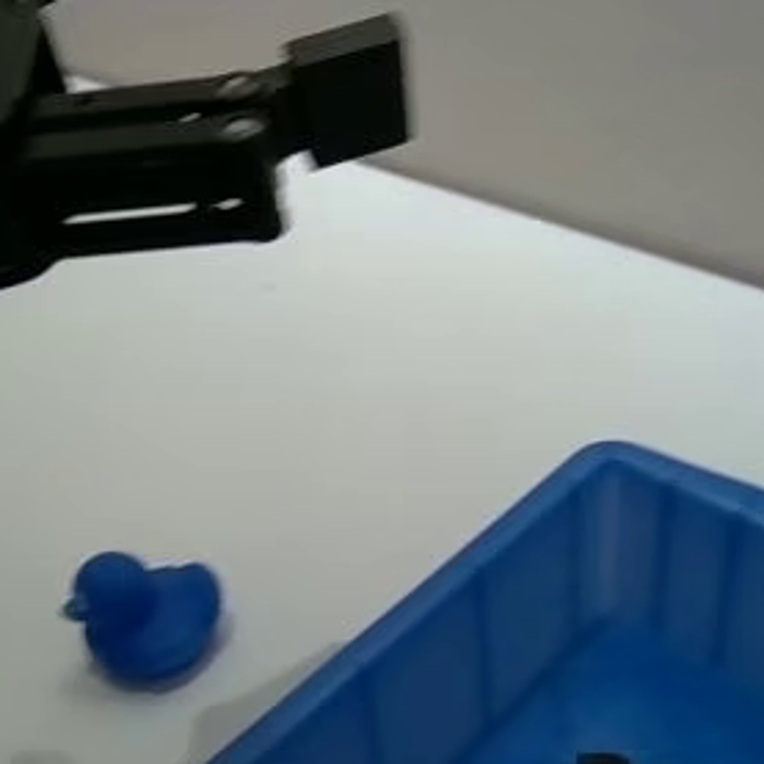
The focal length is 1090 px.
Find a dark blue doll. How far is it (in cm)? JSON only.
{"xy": [142, 619], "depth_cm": 37.0}
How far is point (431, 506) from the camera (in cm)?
44.2
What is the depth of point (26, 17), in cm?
17.3
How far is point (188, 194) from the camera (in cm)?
16.4
